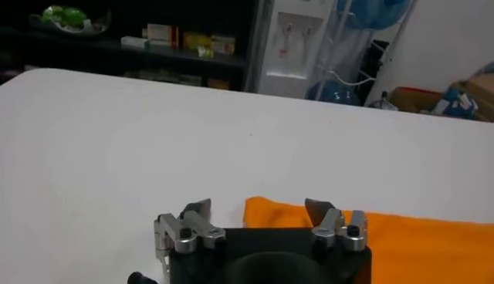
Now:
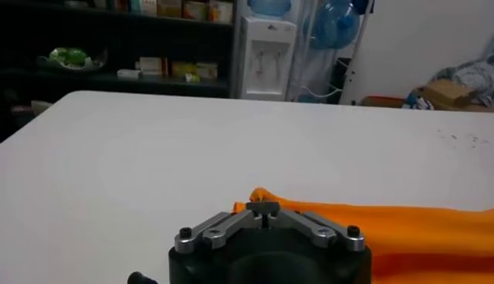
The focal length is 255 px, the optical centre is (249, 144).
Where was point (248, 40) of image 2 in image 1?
[275, 12]
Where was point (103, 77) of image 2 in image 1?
[105, 44]
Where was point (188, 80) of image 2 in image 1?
[201, 55]
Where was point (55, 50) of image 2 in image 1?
[50, 8]
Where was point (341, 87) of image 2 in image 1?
[374, 75]
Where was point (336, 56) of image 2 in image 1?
[372, 38]
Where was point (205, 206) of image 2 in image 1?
out of view
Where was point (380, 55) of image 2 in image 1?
[422, 41]
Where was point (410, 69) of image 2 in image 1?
[454, 60]
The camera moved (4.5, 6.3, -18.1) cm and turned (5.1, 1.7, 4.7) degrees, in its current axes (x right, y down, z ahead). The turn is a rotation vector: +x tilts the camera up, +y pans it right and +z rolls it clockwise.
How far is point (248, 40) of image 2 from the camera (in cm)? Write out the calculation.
Same point in image 1: (275, 12)
Lens distortion: small
Without the rotation = (275, 12) rotated by (-5.1, -1.7, -4.7) degrees = (257, 38)
Parallax in x = 257 - 248 = 9 px, too small to triangulate
Depth by eye ≈ 145.6 cm
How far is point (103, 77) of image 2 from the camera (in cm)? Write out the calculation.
Same point in image 1: (105, 44)
Lens distortion: small
Without the rotation = (105, 44) rotated by (-5.1, -1.7, -4.7) degrees = (92, 80)
Parallax in x = 92 - 103 = -11 px
Pixels from centre = 92 - 249 = -157 px
Depth = (focal length × move right - pixels from centre × move ahead) / parallax = (255 × 4.5 - (-157) × (-18.1)) / (-11) = (1147.5 - 2841.7) / (-11) = -1694.2 / (-11) = 154.0 cm
